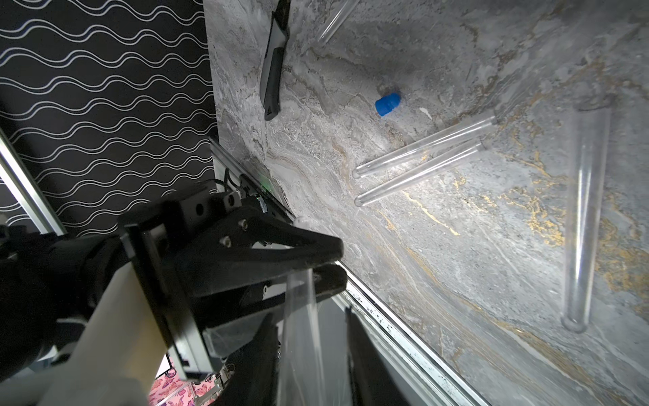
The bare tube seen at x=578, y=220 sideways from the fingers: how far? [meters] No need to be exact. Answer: Maybe 0.18 meters right.
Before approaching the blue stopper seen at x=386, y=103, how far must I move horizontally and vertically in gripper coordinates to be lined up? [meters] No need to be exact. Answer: It's 0.07 meters right and 0.07 meters up.
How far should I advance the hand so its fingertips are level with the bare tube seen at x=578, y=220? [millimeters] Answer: Estimated 73 millimeters.
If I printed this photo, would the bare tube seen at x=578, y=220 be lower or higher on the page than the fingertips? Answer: In the photo, the bare tube seen at x=578, y=220 appears higher than the fingertips.
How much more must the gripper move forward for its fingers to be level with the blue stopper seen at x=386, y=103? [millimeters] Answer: Looks like 177 millimeters.
